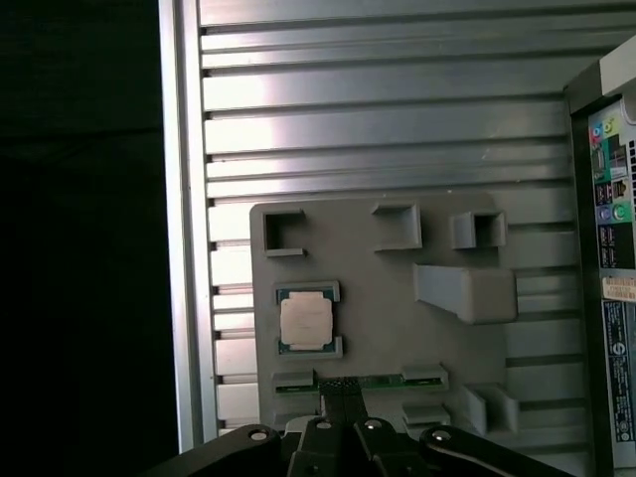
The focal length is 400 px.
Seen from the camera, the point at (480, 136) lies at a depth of 357 mm.
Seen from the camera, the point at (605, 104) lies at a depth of 315 mm.
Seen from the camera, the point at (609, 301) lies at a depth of 333 mm.
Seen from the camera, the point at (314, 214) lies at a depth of 350 mm.
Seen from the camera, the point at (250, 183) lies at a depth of 358 mm.
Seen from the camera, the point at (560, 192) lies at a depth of 355 mm.
